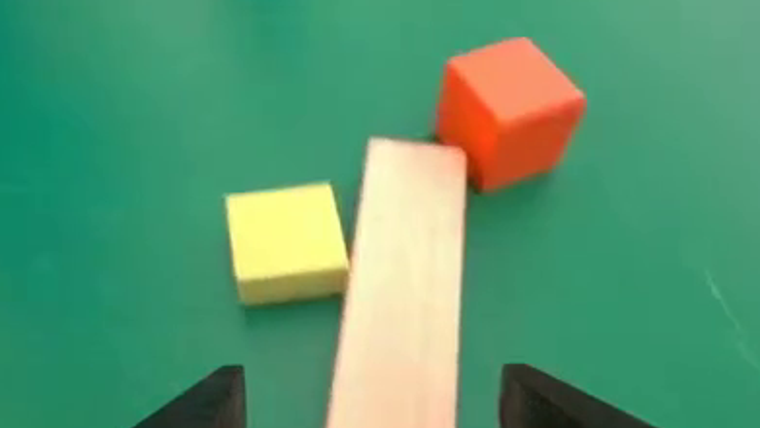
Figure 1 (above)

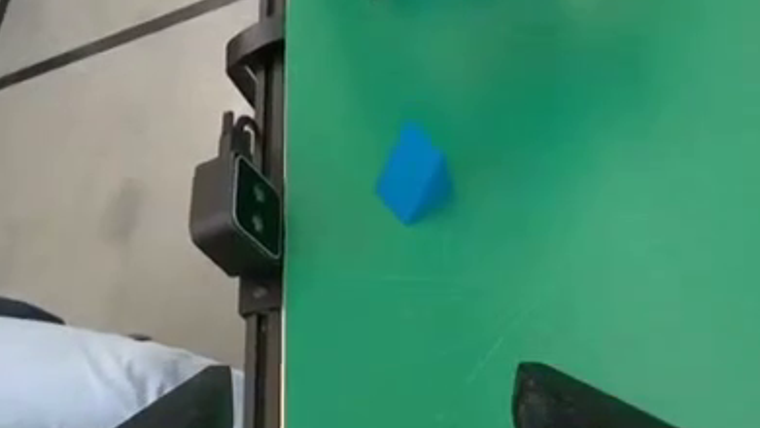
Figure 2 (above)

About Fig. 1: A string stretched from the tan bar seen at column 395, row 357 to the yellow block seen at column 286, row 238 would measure 4.3 centimetres.
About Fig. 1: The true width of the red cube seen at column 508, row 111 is 4.7 centimetres.
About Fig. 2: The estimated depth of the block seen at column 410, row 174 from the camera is 30.4 centimetres.
